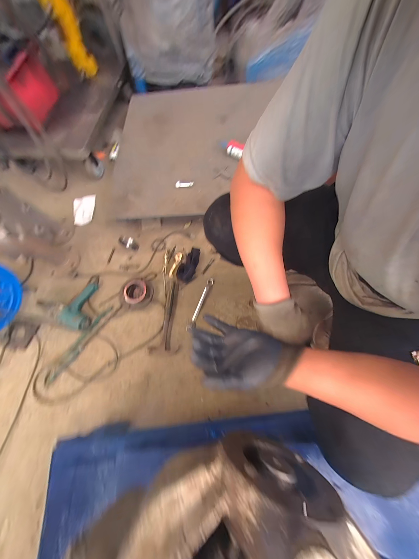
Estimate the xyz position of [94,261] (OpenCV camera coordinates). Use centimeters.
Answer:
(-58.8, -9.2, 91.6)

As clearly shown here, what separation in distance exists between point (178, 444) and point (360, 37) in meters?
0.719

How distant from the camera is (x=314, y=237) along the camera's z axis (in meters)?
0.473

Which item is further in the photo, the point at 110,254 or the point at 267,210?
the point at 110,254

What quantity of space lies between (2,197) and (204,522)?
1190 millimetres

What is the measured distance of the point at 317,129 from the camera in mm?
206

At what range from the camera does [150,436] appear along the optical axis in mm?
484

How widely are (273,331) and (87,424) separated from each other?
0.827 metres

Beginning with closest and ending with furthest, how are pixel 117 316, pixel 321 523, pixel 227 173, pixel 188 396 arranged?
pixel 321 523 → pixel 188 396 → pixel 117 316 → pixel 227 173

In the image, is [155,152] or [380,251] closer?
[380,251]

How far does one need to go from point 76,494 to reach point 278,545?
563mm

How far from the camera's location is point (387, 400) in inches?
9.75

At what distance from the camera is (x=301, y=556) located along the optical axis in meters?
0.142

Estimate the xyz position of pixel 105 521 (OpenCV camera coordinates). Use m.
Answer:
(-0.149, 0.346, 0.258)

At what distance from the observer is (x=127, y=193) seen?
0.867 meters

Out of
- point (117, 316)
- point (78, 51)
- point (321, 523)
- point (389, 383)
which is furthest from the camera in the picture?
point (78, 51)

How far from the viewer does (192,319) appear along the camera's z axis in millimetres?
774

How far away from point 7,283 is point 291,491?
3.600 feet

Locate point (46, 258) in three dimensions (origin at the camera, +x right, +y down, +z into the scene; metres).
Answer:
(-0.779, -0.098, 0.858)

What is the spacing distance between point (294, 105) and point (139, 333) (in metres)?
0.825

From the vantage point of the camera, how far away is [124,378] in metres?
0.726

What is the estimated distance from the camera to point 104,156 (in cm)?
108.7

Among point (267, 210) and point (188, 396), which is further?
point (188, 396)
